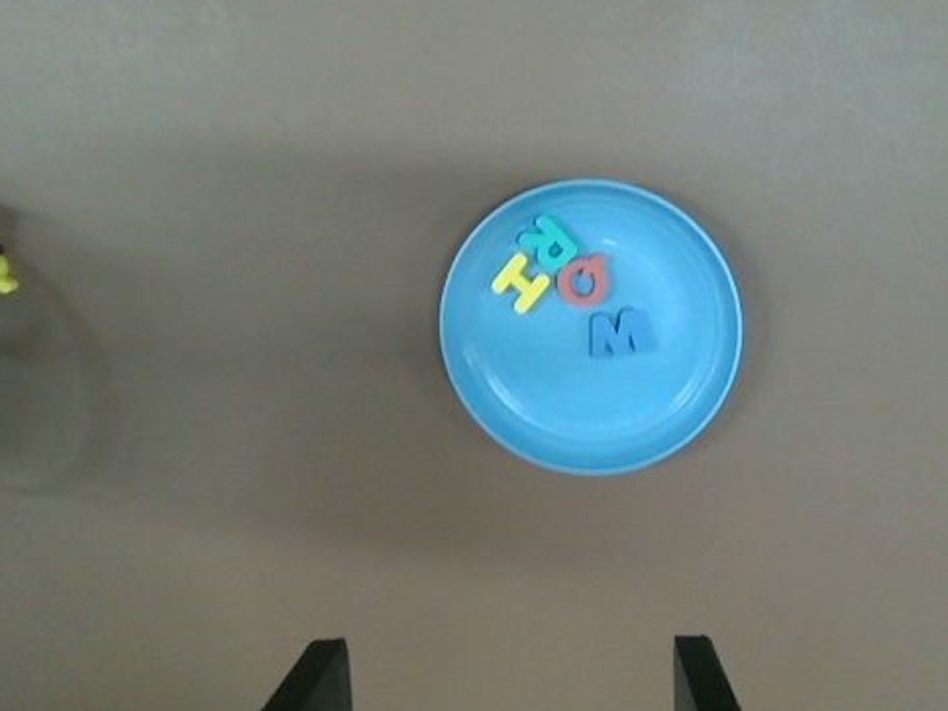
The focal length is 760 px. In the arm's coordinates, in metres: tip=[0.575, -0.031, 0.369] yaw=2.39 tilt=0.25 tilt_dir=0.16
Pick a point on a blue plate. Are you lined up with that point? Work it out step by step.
Blue plate: pixel (589, 309)
Spot straight below the gripper: (624, 307)
Offset right in the image: about -0.023 m
Offset up in the image: about -0.003 m
Image right, in the arm's axes = (cos(yaw), sin(yaw)) = (cos(2.39), sin(2.39)) = (-0.731, 0.683)
Image up, in the arm's axes = (-sin(yaw), cos(yaw)) = (-0.683, -0.731)
Move = offset right * image right + offset up * image up = -0.023 * (-0.731, 0.683) + (-0.003) * (-0.683, -0.731) = (0.019, -0.014) m
New position = tip + move = (0.575, -0.031) + (0.019, -0.014) = (0.594, -0.045) m
Length of the move = sqrt(0.019^2 + (-0.014)^2) = 0.024 m
Lined up (within 0.02 m)? 0.024 >= 0.02, so no
